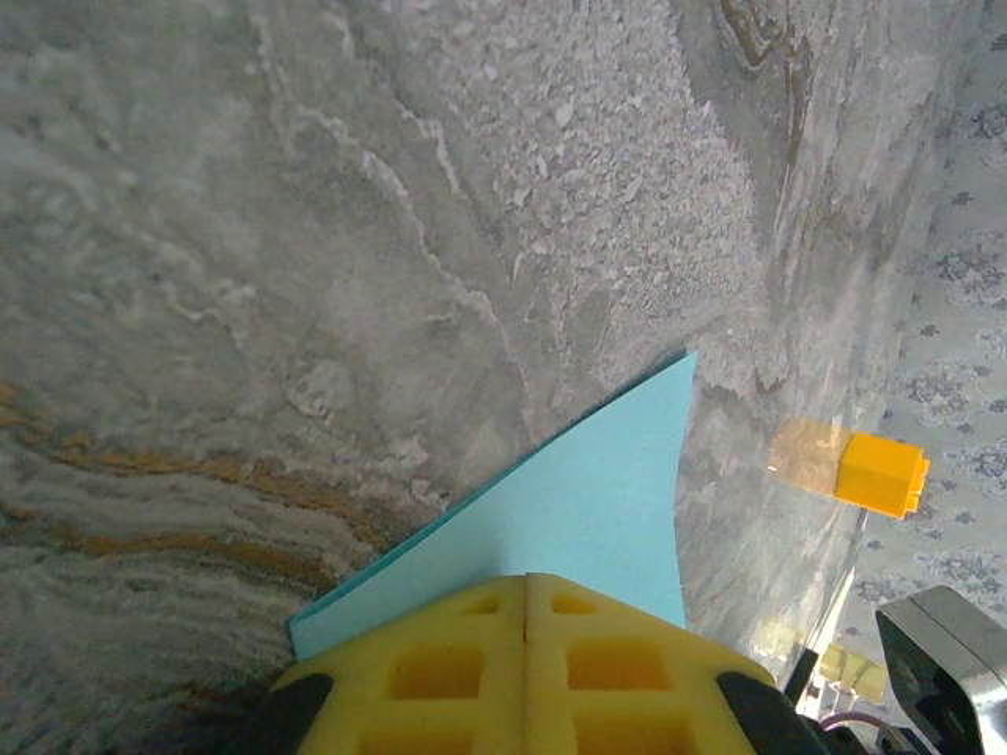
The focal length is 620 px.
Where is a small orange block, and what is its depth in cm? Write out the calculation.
Pixel: (883, 472)
Endpoints: (872, 508), (891, 440)
Span in pixels = √((891 − 872)² + (508 − 440)²) = 71 px
Real span ≈ 4.3 cm
Depth = focal length × real span / span in pixels = 620 × 4.3 / 71 = 37.5 cm
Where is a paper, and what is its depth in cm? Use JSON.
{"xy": [582, 511], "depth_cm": 11.1}
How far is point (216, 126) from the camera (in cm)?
4.7
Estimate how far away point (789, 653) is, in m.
0.39
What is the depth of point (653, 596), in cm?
15.4
